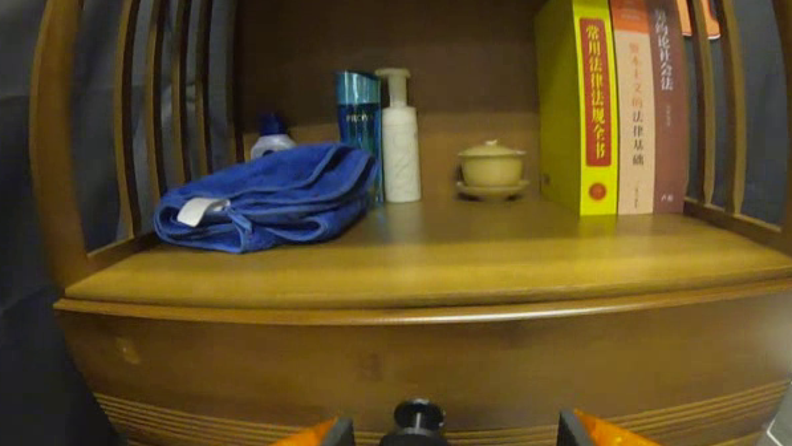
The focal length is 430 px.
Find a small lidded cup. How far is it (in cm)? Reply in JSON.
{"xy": [494, 163], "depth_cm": 47.8}
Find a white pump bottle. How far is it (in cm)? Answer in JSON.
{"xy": [397, 134], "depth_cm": 50.0}
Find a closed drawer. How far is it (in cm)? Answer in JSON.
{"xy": [447, 372], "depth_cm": 23.1}
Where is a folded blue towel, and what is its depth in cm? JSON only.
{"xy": [267, 202], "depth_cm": 32.0}
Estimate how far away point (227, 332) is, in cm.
21.8
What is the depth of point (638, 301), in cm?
22.3
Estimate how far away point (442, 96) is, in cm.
53.3
